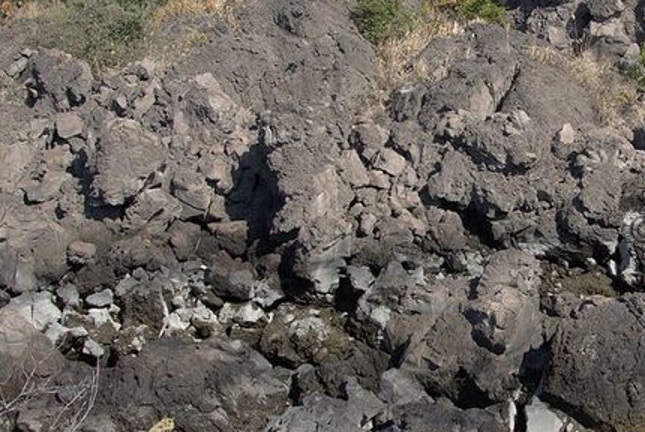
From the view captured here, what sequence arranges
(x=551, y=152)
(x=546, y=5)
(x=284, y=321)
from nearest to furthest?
(x=284, y=321) < (x=551, y=152) < (x=546, y=5)

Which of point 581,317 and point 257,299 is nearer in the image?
point 581,317

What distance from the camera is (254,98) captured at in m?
19.4

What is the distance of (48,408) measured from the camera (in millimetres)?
11400

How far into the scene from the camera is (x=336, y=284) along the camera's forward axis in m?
15.0

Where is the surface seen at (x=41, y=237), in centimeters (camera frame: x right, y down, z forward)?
(-379, 30, 1618)

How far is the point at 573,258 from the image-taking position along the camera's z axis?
1530 centimetres

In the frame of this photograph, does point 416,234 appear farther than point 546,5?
No

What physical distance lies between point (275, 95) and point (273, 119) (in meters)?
2.12

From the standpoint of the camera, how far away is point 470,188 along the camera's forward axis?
16.2 meters

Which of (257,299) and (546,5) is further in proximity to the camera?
(546,5)

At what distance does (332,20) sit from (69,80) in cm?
467

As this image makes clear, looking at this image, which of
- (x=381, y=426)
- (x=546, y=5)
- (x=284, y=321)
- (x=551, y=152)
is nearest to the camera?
(x=381, y=426)

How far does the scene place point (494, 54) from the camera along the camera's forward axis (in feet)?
62.9

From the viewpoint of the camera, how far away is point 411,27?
20813 millimetres

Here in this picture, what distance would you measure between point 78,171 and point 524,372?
28.2ft

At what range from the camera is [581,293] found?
14.3 metres

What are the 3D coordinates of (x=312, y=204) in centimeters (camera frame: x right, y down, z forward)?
(-12, -15, 1558)

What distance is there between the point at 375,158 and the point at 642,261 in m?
4.35

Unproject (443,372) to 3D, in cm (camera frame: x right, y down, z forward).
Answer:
(127, 165, 1181)

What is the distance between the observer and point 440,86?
1813 centimetres

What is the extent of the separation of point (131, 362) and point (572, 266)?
249 inches

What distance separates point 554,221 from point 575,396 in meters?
5.31
